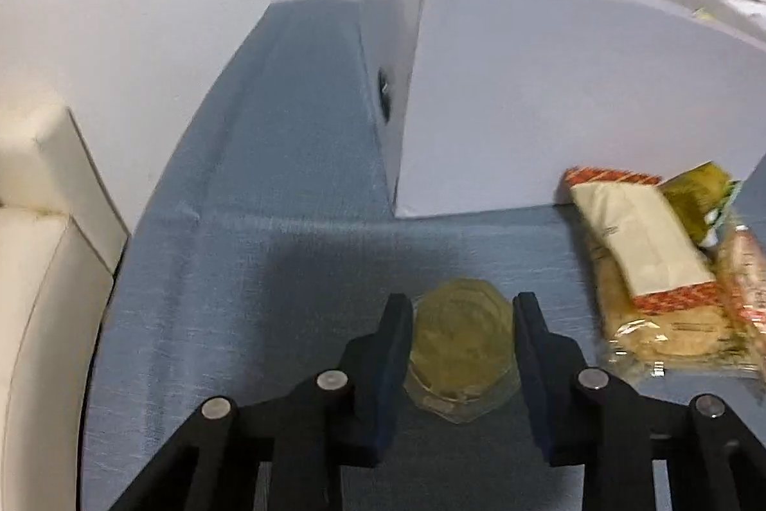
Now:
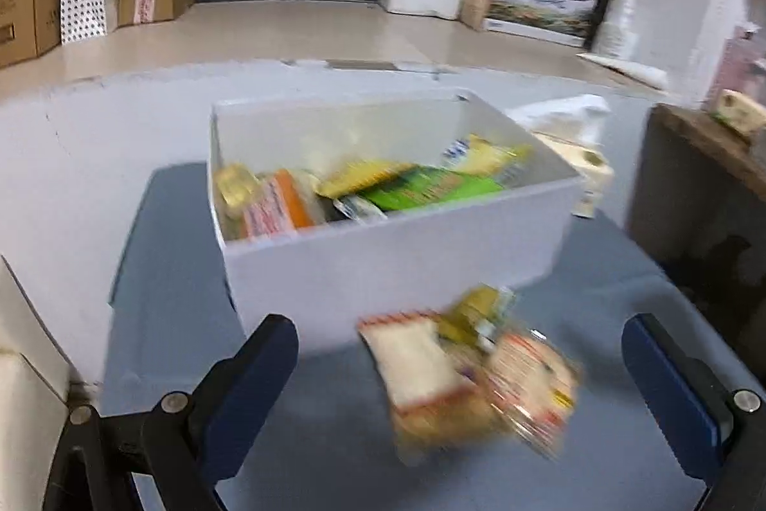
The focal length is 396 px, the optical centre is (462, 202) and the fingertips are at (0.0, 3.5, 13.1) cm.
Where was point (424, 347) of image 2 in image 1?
[664, 218]
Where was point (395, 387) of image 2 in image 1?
[631, 264]
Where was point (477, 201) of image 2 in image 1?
[739, 35]
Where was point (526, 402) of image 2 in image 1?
out of view
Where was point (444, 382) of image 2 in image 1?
[692, 270]
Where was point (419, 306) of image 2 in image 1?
[641, 170]
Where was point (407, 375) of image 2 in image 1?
[647, 250]
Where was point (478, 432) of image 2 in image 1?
[700, 356]
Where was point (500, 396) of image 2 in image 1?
[744, 307]
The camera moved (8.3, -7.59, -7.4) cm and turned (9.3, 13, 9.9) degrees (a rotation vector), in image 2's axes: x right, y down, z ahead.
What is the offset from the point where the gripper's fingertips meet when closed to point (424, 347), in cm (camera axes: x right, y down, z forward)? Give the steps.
Same point in image 1: (664, 218)
Lens distortion: too large to triangulate
Depth by eye ≈ 25.7 cm
Right of the camera ≈ -2.6 cm
Down from the camera ≈ 9.9 cm
Offset = (right, down, depth) - fingertips = (-2.6, 9.9, 25.7) - (0.0, 3.5, 13.1) = (-2.6, 6.4, 12.6) cm
If I closed now, would that point be between the fingertips? no
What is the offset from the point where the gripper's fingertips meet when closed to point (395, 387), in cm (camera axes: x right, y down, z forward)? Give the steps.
Same point in image 1: (631, 264)
Lens distortion: too large to triangulate
Depth by eye ≈ 22.9 cm
Right of the camera ≈ -4.2 cm
Down from the camera ≈ 11.7 cm
Offset = (right, down, depth) - fingertips = (-4.2, 11.7, 22.9) - (0.0, 3.5, 13.1) = (-4.2, 8.2, 9.8) cm
If I closed now, would that point be between the fingertips? no
